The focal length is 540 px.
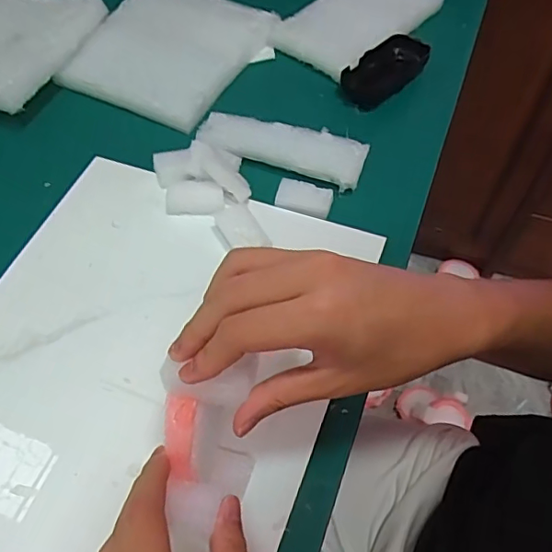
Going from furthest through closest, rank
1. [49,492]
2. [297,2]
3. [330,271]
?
[297,2], [49,492], [330,271]

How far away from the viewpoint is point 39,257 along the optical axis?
47.8cm

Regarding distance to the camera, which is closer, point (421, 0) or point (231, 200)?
point (231, 200)

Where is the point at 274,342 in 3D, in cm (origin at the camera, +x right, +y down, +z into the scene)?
(-0.1, 3.0, 23.8)

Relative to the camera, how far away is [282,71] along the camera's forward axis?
64.5 cm

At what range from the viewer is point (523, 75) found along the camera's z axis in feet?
2.874

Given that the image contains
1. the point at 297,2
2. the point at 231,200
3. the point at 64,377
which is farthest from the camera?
the point at 297,2

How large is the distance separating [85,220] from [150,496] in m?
0.319

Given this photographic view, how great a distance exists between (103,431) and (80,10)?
1.680 feet

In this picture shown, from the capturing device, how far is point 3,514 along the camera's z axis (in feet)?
1.154

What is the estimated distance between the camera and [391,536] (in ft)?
1.579

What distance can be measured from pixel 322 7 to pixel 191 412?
55.7 centimetres

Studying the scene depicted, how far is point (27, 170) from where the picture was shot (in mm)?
552

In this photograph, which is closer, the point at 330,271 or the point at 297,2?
the point at 330,271

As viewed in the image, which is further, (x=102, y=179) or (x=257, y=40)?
(x=257, y=40)

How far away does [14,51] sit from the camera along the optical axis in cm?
59.8

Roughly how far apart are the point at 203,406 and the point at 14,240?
33.2cm

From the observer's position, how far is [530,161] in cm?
101.6

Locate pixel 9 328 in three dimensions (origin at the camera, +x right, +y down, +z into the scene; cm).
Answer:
(-21.6, 4.3, 43.2)

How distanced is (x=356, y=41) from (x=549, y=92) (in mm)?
427

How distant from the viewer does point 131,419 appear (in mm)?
389

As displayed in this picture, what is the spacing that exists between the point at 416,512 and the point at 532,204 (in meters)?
0.847

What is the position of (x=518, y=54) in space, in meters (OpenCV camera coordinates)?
(0.377, -0.344, 0.857)
